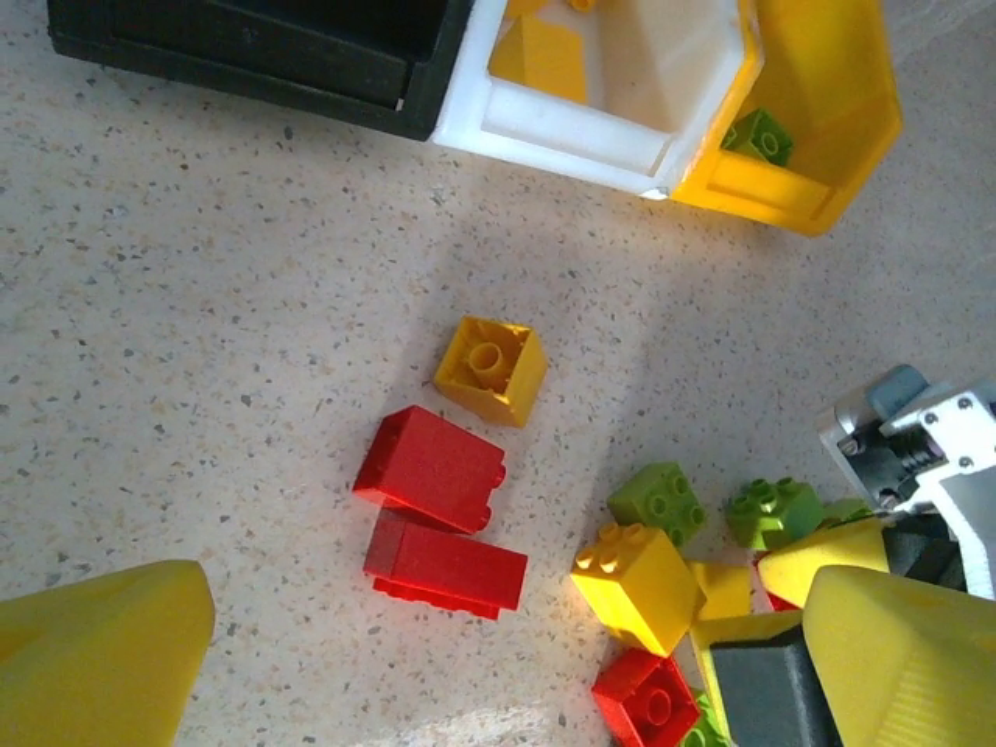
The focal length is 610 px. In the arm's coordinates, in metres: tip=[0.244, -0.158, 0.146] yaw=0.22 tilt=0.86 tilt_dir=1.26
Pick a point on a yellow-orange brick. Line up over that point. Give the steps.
Yellow-orange brick: pixel (490, 368)
Where the gripper would land: (307, 552)
Offset right in the image ≈ 0.058 m
Offset up in the image ≈ 0.068 m
Image right, in the arm's axes = (cos(yaw), sin(yaw)) = (cos(0.22), sin(0.22)) = (0.976, 0.218)
Image up, in the arm's axes = (-sin(yaw), cos(yaw)) = (-0.218, 0.976)
Move = offset right × image right + offset up × image up = 0.058 × (0.976, 0.218) + 0.068 × (-0.218, 0.976) = (0.042, 0.079) m
New position = tip + move = (0.244, -0.158) + (0.042, 0.079) = (0.286, -0.079) m
Distance to move = √(0.042² + 0.079²) = 0.089 m
Lined up already (within 0.02 m)? 0.089 ≥ 0.02, so no
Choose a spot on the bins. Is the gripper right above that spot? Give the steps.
Bins: pixel (654, 63)
Where the gripper would land: (307, 552)
Offset right in the image ≈ 0.135 m
Offset up in the image ≈ 0.223 m
Image right, in the arm's axes = (cos(yaw), sin(yaw)) = (cos(0.22), sin(0.22)) = (0.976, 0.218)
Image up, in the arm's axes = (-sin(yaw), cos(yaw)) = (-0.218, 0.976)
Move = offset right × image right + offset up × image up = 0.135 × (0.976, 0.218) + 0.223 × (-0.218, 0.976) = (0.083, 0.247) m
New position = tip + move = (0.244, -0.158) + (0.083, 0.247) = (0.327, 0.089) m
Distance to move = √(0.083² + 0.247²) = 0.261 m
Lined up (within 0.02 m)? 0.261 ≥ 0.02, so no
